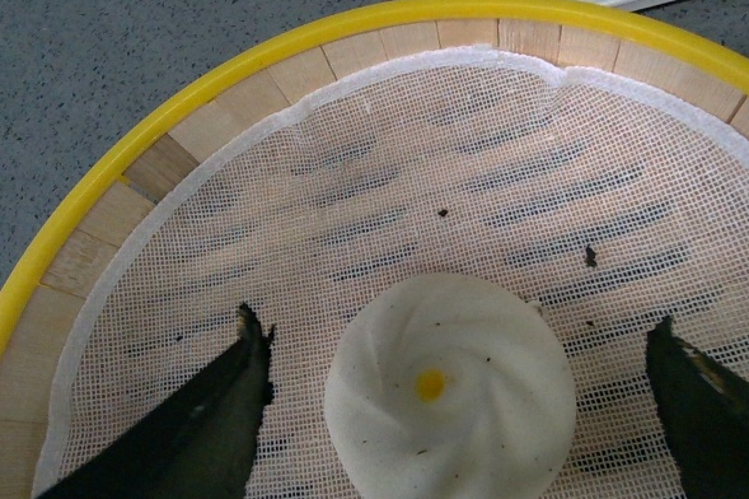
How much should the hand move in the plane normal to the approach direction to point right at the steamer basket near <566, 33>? 1.3 inches right, 2.0 inches up.
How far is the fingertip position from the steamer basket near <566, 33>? ~3.5 inches.
